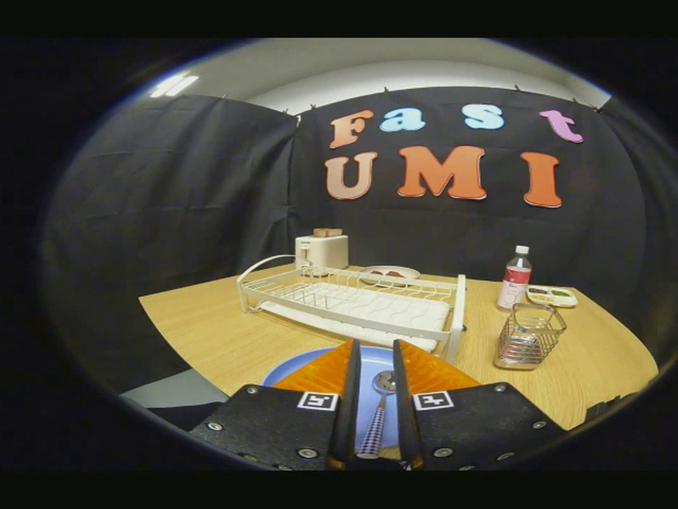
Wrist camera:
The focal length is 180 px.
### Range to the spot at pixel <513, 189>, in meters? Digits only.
0.477

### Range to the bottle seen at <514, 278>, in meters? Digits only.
0.270

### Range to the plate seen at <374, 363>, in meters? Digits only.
0.203

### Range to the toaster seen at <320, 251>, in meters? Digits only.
0.627

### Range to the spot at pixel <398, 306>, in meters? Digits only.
0.372

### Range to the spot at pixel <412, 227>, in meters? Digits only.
0.733

